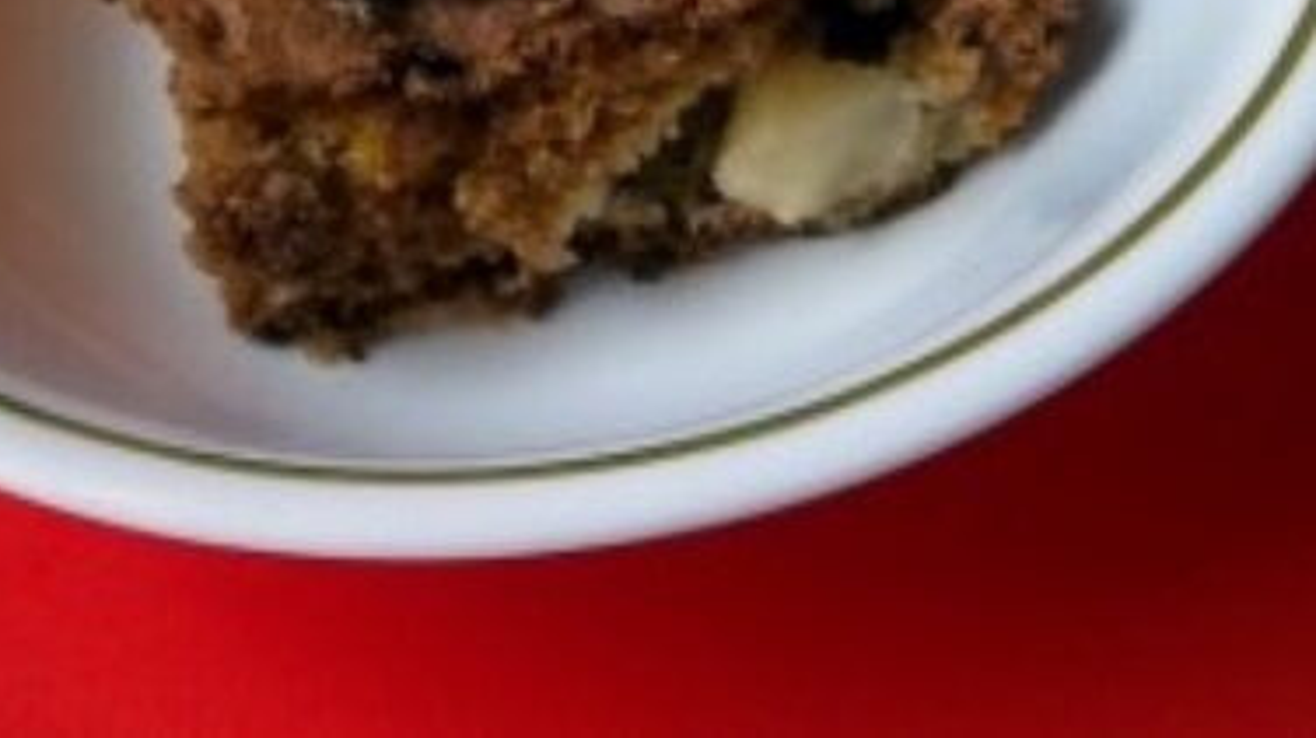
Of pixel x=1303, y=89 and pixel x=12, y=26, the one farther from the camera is pixel x=12, y=26.
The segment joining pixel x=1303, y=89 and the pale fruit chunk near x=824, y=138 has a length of 2 inches.
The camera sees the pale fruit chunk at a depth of 18 inches.
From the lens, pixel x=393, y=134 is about 17 inches away.
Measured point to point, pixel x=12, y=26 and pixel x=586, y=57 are 3 inches apart.
